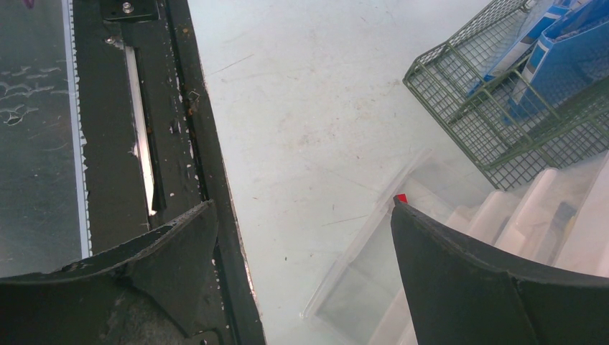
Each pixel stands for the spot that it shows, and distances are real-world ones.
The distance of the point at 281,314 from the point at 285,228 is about 9 centimetres.
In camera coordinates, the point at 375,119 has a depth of 43 centimetres.
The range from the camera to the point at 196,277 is 12 centimetres.
